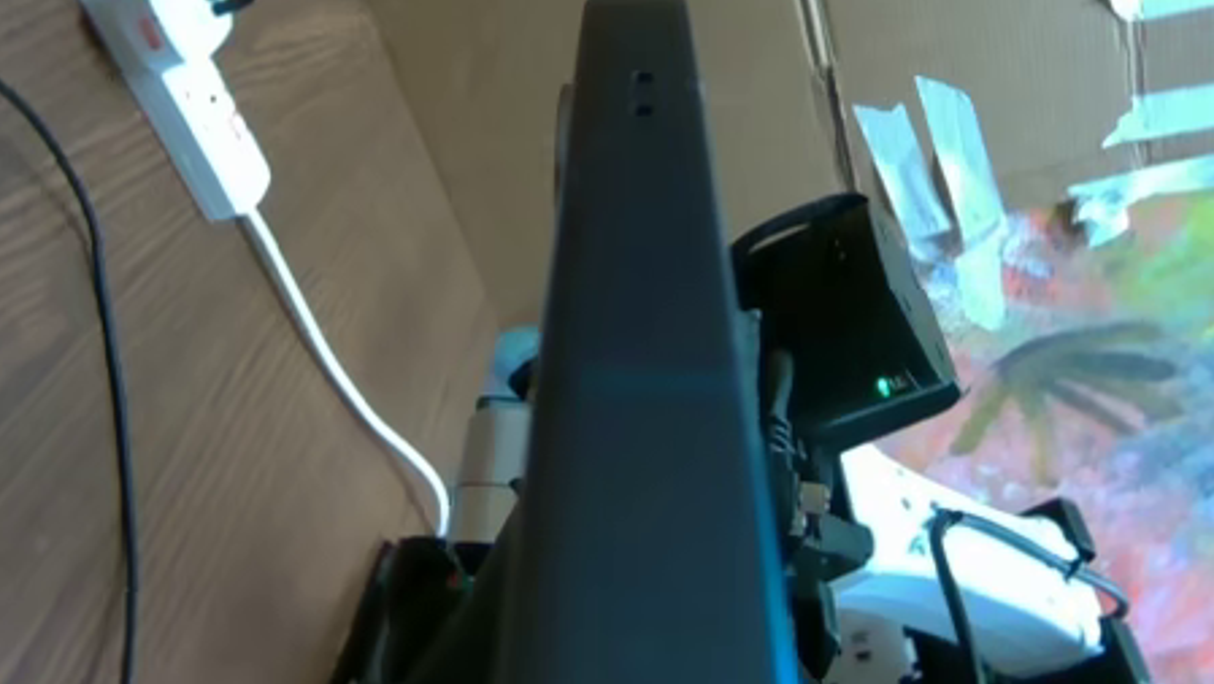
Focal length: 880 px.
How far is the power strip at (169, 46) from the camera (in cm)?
50.8
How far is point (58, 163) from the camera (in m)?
0.455
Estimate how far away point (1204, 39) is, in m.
0.887
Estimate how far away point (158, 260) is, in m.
0.510
